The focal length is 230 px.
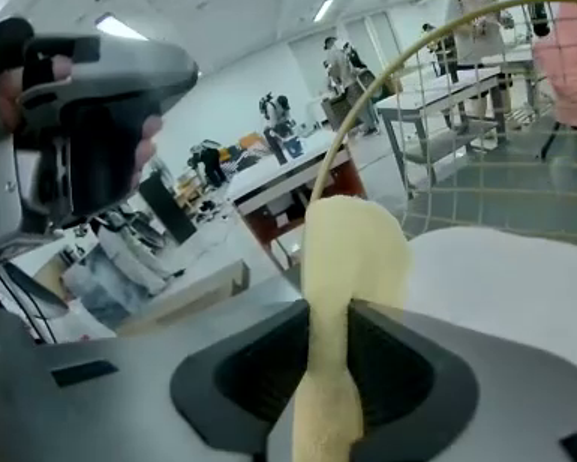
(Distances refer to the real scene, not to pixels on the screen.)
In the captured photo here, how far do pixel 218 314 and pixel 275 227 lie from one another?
55.8cm

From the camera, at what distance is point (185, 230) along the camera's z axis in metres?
3.334

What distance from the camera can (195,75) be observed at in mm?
128

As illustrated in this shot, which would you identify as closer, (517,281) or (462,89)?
(517,281)

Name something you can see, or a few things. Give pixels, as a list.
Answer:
- seat (570, 309)
- cloth (343, 263)

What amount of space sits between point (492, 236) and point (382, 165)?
2.349 metres

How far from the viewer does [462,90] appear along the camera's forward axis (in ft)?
2.601

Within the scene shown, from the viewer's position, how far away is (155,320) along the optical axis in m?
1.630

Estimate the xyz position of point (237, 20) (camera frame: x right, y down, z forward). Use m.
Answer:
(-1.111, -3.683, 3.010)

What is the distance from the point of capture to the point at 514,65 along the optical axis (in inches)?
32.48

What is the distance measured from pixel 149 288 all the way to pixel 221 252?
93.2 cm

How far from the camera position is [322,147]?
0.919 meters

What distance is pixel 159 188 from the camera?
306.5cm

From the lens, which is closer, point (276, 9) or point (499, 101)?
point (499, 101)

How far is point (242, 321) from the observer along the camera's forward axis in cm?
104.3

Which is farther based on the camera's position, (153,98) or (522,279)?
(522,279)

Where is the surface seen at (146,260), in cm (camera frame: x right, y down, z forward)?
(-161.3, 37.1, 246.7)

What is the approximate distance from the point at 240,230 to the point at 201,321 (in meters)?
1.641
